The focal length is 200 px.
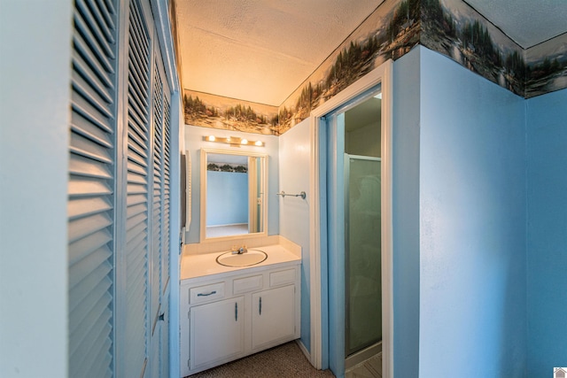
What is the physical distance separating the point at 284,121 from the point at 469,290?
6.82ft

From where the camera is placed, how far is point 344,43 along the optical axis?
4.70 ft

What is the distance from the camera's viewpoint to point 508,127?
1.34 m

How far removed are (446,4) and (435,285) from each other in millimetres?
1432

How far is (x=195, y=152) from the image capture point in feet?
7.07

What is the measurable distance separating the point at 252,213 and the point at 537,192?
2.37 meters

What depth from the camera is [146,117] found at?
71cm

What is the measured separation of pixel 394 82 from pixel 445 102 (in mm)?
273

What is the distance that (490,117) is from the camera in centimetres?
124

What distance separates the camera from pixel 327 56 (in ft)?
5.26

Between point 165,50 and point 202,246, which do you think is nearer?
point 165,50

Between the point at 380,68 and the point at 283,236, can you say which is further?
the point at 283,236

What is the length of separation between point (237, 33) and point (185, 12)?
320 millimetres

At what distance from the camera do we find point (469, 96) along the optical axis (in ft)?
3.74

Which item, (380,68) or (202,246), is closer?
(380,68)

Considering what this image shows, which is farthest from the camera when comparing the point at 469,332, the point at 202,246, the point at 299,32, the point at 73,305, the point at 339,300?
the point at 202,246

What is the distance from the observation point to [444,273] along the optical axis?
1.03 meters

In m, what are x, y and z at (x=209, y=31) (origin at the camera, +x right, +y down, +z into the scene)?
(-0.50, -1.06, 1.35)

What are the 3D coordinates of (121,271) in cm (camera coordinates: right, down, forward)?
(-39, 20, 49)

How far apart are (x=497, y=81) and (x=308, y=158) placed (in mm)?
1330

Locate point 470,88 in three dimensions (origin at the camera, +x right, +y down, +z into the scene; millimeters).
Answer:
(1069, -576, 1148)

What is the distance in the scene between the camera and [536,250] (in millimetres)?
1393

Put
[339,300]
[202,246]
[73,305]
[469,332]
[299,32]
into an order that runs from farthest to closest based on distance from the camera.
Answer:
1. [202,246]
2. [339,300]
3. [299,32]
4. [469,332]
5. [73,305]
